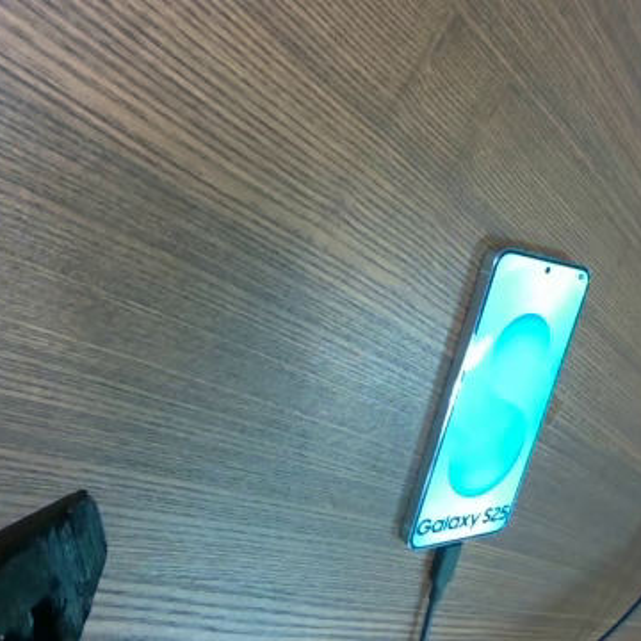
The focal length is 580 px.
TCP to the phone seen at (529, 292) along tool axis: 16.6 cm.
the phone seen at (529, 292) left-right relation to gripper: Right.
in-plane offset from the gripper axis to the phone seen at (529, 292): Right by 6.2 cm and down by 2.9 cm.
